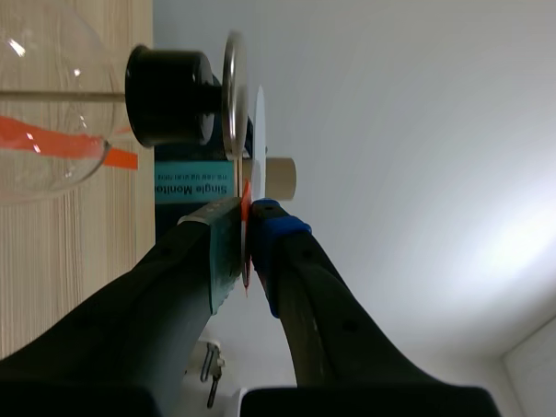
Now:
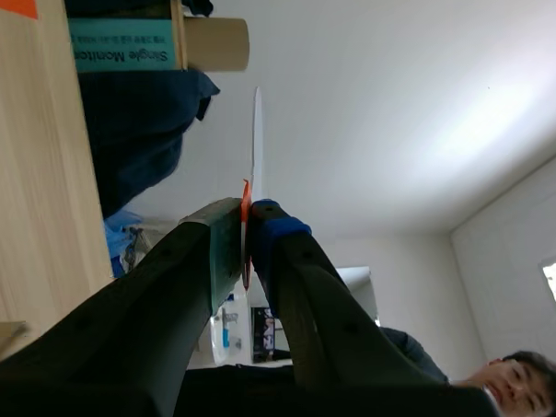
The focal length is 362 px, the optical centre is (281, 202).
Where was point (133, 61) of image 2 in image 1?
[199, 193]
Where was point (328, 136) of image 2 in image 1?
[365, 251]
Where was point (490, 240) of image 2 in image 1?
[552, 367]
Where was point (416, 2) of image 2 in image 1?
[442, 135]
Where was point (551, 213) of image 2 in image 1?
out of view
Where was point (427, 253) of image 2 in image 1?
[480, 379]
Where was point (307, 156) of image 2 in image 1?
[345, 270]
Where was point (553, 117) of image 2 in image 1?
out of view
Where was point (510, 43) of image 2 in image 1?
[537, 167]
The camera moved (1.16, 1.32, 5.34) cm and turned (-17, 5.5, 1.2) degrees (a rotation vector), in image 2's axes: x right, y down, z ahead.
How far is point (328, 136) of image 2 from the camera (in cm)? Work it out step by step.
Match in image 1: (365, 251)
Lens distortion: small
Corrected for the turn = (365, 251) rotated by (17, -5.5, -1.2) degrees = (329, 141)
Disparity in y = 141 - 136 = 5 px, too small to triangulate
Estimated depth ≈ 144.8 cm
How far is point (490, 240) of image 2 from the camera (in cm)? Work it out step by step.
Match in image 1: (552, 367)
Lens distortion: small
Corrected for the turn = (552, 367) rotated by (17, -5.5, -1.2) degrees = (485, 239)
Disparity in x = 485 - 490 = -5 px, too small to triangulate
Estimated depth ≈ 215.5 cm
